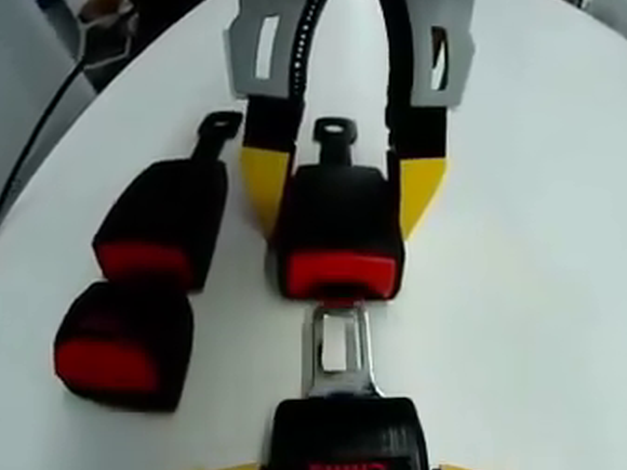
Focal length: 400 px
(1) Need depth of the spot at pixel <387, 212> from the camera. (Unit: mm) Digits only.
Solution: 170
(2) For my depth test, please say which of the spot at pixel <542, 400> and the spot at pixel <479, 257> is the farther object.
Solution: spot at pixel <479, 257>
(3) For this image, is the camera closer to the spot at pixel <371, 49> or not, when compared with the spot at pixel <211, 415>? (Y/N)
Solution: N
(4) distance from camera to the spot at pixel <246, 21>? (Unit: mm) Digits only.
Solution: 140
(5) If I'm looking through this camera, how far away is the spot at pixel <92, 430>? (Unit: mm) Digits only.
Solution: 128
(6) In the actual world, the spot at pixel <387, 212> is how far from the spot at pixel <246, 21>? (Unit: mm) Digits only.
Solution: 101
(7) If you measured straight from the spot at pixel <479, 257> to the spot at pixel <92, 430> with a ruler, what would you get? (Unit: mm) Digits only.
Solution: 201
